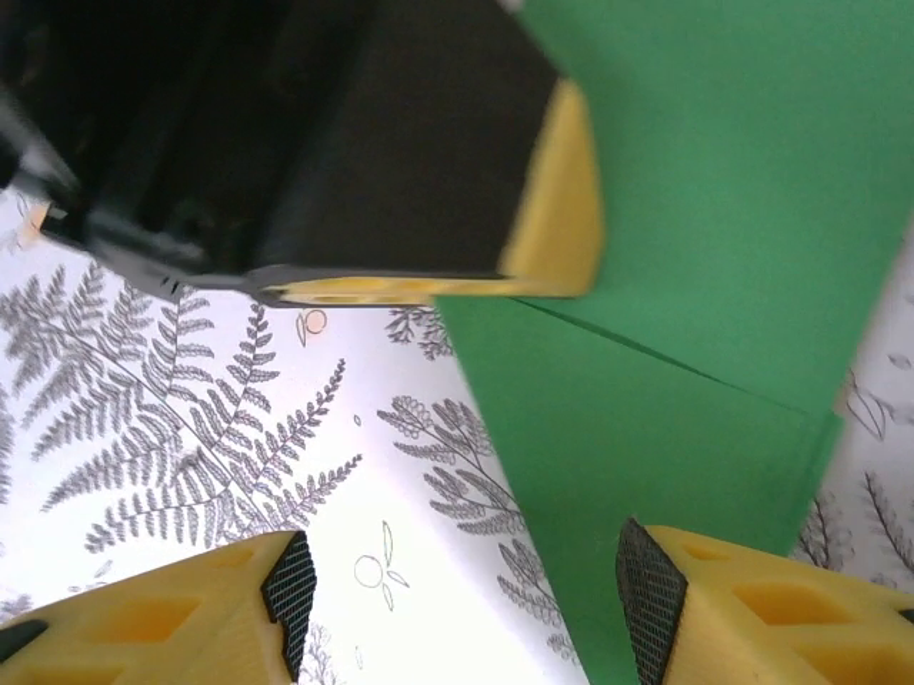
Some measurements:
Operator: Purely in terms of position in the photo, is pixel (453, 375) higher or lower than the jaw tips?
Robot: higher
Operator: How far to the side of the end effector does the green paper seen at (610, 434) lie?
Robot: 4cm to the right
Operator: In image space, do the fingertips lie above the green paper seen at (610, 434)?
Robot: no
